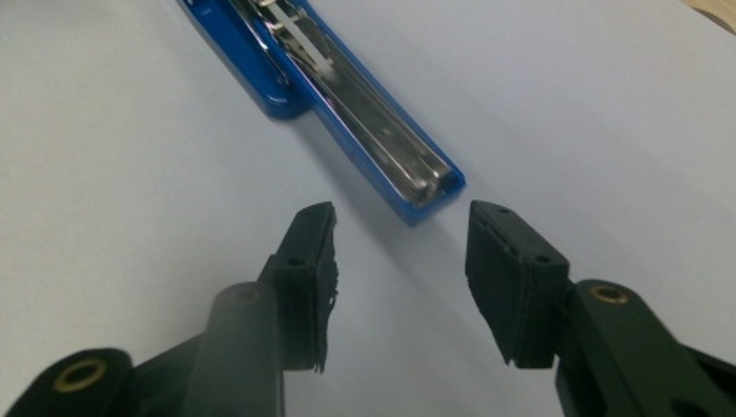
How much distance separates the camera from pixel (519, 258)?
approx. 7.3 centimetres
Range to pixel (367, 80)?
approx. 14.3 centimetres
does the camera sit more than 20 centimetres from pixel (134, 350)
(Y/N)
N
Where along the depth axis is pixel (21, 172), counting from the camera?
approx. 16.4 centimetres
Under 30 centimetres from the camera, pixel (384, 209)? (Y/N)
Y
